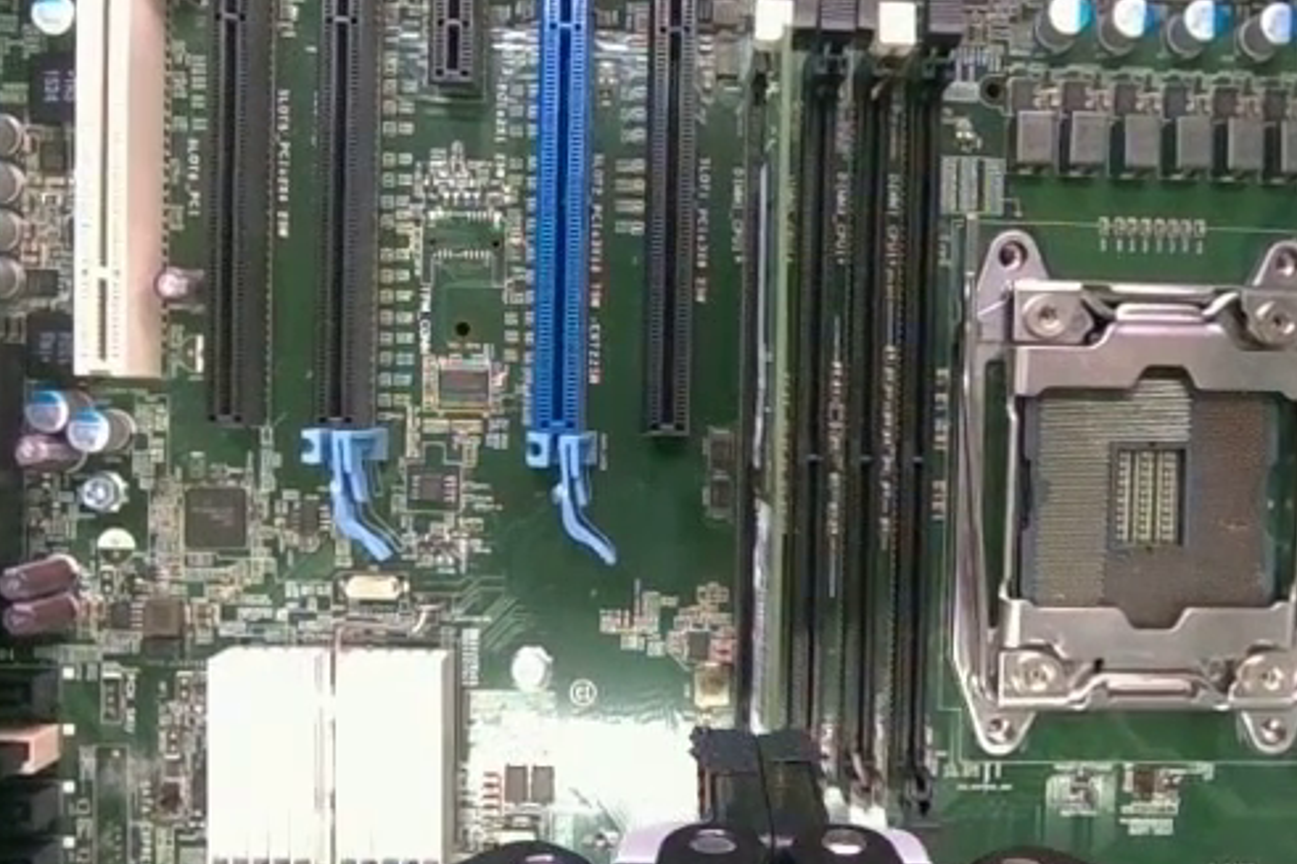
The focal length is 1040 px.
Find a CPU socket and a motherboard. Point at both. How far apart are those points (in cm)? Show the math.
CPU socket: pixel (1153, 508), depth ~ 20.5 cm
Motherboard: pixel (619, 270), depth ~ 20.3 cm
Offset in the image plane ~ 11.5 cm
Depth offset = 20.5 - 20.3 = 0.2 cm
Distance = sqrt(offset in the image plane**2 + depth offset**2) = sqrt(11.5**2 + 0.2**2) = 11.5 cm
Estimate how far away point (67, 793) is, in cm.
20.1
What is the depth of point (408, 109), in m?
0.200
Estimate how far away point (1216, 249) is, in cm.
20.6
